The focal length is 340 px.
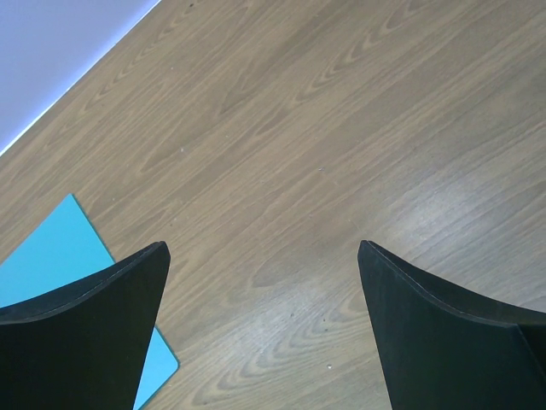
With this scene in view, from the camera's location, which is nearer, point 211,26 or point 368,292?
point 368,292

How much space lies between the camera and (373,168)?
32.2cm

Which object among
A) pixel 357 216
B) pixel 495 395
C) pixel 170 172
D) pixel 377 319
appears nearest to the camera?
pixel 495 395

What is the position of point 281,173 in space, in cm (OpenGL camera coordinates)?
(0.7, 3.5, -36.0)

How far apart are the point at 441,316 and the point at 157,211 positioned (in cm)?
38.8

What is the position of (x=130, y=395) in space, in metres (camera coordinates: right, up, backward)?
(-0.049, -0.063, -0.111)

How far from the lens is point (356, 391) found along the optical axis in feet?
0.94

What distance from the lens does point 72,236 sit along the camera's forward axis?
467 mm

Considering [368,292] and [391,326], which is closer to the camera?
[391,326]

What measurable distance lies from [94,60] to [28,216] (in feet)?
0.89

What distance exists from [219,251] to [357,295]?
0.15m

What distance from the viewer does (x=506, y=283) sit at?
261 mm

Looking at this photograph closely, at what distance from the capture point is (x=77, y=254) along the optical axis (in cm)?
45.6

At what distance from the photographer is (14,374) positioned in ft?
0.21

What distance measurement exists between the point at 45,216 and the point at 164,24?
13.36 inches

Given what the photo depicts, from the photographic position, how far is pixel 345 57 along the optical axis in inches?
14.14

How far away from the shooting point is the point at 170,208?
0.41 meters

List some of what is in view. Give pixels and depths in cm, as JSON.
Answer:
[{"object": "folder", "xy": [60, 248], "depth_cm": 47.2}]
